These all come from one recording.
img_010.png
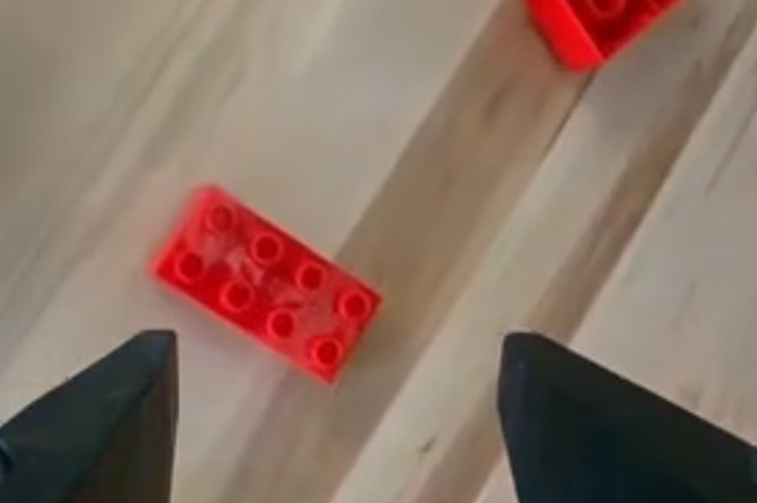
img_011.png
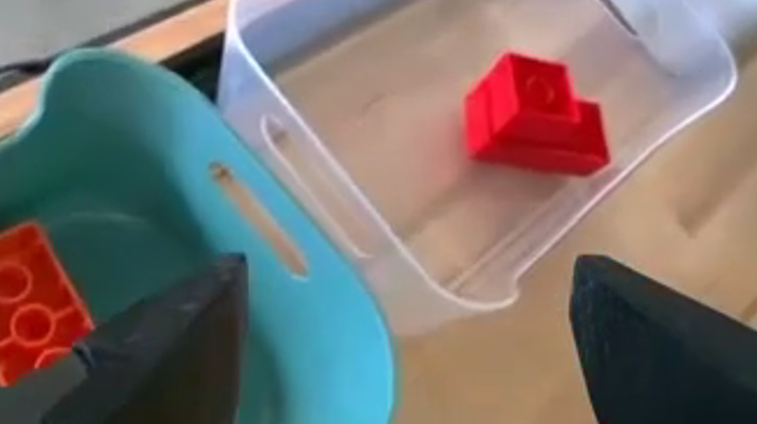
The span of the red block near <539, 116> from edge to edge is 0.068 m.
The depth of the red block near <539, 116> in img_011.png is 0.316 m.
